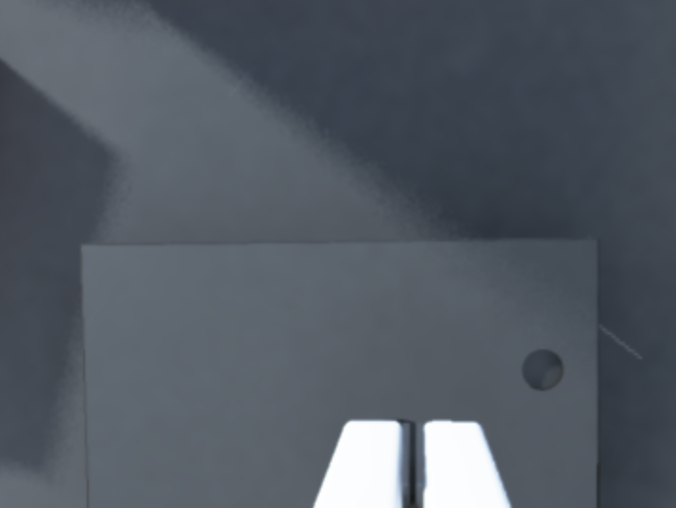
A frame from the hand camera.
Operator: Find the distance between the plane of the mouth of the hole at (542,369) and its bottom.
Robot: 0.3 cm
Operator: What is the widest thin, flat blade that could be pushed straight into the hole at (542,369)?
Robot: 0.7 cm
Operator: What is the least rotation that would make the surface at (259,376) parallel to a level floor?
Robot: 0°
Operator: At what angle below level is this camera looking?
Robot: 86°
